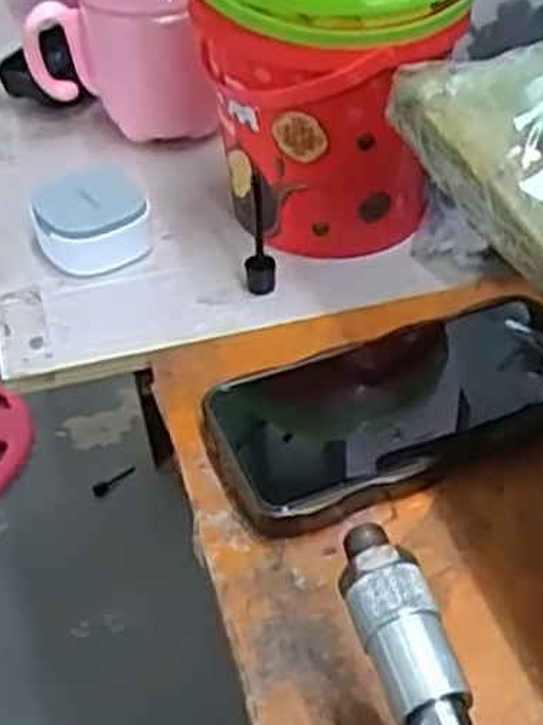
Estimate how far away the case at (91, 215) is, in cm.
48.8
